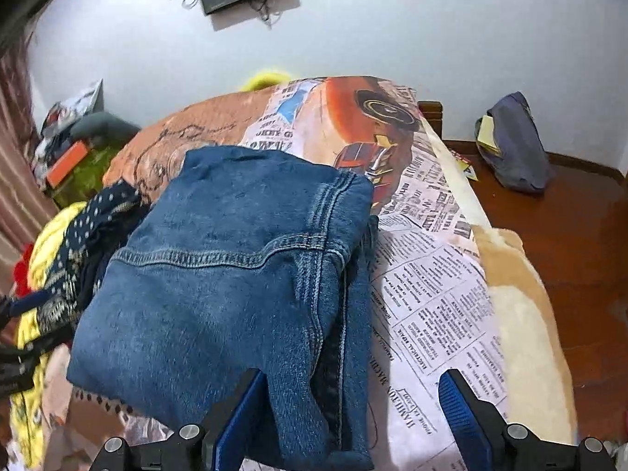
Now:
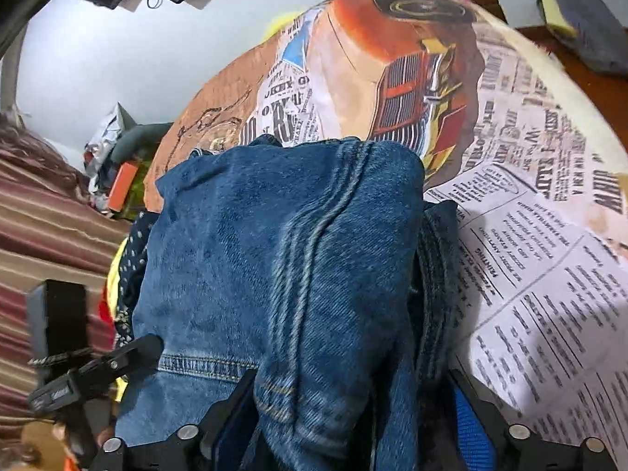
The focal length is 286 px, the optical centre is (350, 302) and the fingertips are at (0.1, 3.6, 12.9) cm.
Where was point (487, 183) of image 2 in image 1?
[394, 221]
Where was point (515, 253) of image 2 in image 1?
[406, 248]
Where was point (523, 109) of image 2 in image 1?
[426, 190]
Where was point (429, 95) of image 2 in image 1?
[369, 171]
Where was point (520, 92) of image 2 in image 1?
[428, 181]
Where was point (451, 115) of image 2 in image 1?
[380, 186]
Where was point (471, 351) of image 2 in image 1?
[381, 281]
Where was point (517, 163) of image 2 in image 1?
[414, 215]
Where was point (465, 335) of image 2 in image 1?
[377, 275]
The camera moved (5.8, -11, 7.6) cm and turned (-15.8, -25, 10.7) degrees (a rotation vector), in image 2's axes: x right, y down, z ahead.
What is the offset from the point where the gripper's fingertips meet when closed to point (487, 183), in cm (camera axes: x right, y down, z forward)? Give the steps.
Match in image 1: (394, 221)
Lens distortion: too large to triangulate
Estimated depth ≈ 14.4 cm
Right of the camera ≈ 8.1 cm
Down from the camera ≈ -7.0 cm
Offset = (right, down, depth) - fingertips = (8.1, -7.0, 14.4) - (0.1, 3.6, 12.9) = (8.0, -10.6, 1.5) cm
If I closed now, would that point be between the fingertips? no
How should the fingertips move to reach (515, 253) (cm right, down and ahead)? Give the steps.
Match in image 1: (406, 248)
Lens distortion: noticeable, but triangulation still works here
Without the rotation = (406, 248) rotated by (15.8, 25, -10.7) degrees = (550, 108)
Disparity in y = 108 - 253 = -145 px
Pixels from centre = 108 - 302 = -194 px
Depth = (focal length · move down - pixels from centre · move ahead) / disparity = (286 · (-11) - (-194) · 7.6) / (-145) = (-3146 - (-1474.4)) / (-145) = -1671.6 / (-145) = 11.5 cm
Right of the camera ≈ 7.6 cm
Down from the camera ≈ -2.3 cm
Offset = (right, down, depth) - fingertips = (7.6, -2.3, 11.5) - (0.1, 3.6, 12.9) = (7.5, -5.9, -1.4) cm
If I closed now, would that point be between the fingertips? no
